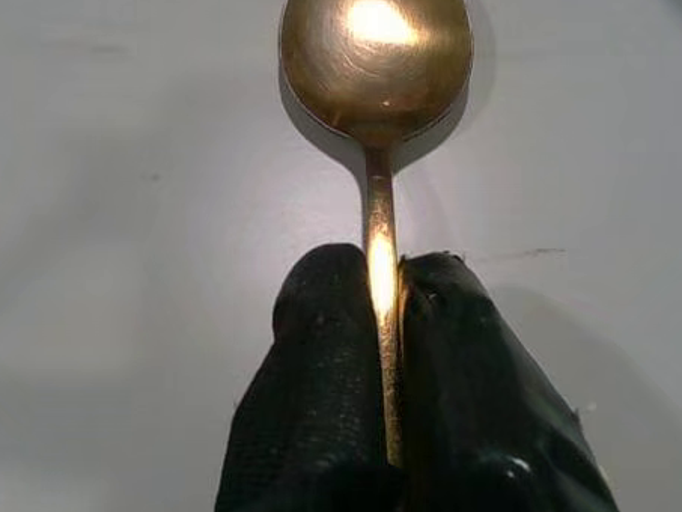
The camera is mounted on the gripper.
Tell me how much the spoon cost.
I can't tell what the spoon cost from the photo.

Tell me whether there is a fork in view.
No, there is no fork in view.

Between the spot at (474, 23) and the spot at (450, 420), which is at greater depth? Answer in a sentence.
Of the spot at (474, 23) and the spot at (450, 420), the one farther from the camera is the spot at (474, 23).

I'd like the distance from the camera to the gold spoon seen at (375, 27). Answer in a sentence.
From the viewpoint of this photo, the gold spoon seen at (375, 27) is 11.8 centimetres away.

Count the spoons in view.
There is one spoon in view.

